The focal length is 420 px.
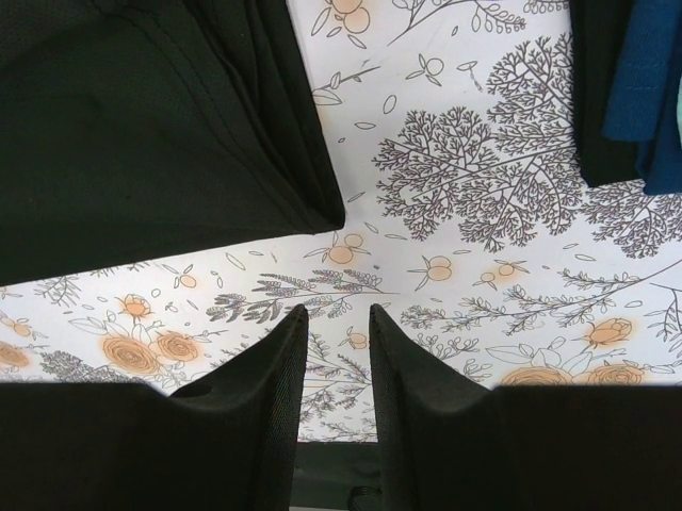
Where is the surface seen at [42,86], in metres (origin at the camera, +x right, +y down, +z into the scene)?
(-0.116, -0.067, 0.160)

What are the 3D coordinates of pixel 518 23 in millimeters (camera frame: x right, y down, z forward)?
(56, -75, 132)

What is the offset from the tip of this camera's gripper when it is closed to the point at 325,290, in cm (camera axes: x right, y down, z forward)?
(-0.7, -0.4, 7.0)

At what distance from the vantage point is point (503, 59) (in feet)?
0.457

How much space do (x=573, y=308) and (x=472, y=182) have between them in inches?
3.45

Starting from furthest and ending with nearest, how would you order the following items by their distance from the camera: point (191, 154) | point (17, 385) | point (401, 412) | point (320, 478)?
point (320, 478)
point (191, 154)
point (401, 412)
point (17, 385)

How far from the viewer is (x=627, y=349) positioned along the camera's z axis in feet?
0.702

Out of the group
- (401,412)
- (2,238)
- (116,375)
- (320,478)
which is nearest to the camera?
(401,412)

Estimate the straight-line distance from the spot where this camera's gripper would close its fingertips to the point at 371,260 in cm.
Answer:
5.8

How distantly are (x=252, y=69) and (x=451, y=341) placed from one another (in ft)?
0.545

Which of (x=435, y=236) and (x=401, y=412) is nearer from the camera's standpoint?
(x=401, y=412)

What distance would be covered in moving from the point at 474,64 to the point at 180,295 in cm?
18.9

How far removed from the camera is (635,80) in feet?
0.387

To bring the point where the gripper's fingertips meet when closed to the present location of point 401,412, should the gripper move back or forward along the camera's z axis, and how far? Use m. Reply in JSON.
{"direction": "back", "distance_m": 0.082}

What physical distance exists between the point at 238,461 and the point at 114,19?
152 millimetres

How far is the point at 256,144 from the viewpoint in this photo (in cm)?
15.9

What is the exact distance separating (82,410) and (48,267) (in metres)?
0.246

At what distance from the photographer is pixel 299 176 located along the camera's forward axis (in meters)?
0.168

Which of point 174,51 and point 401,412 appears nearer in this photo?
point 401,412

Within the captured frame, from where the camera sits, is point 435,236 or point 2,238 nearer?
point 435,236

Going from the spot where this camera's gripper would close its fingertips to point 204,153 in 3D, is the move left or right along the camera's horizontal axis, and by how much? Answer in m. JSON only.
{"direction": "left", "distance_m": 0.053}

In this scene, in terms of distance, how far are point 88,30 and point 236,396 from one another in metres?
0.145

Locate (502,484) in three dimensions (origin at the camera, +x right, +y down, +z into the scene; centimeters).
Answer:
(1.3, 1.9, 3.5)

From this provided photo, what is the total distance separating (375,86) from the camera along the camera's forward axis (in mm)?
151

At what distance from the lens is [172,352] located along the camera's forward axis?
27.5 centimetres

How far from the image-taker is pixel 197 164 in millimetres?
170

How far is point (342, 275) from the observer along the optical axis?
211mm
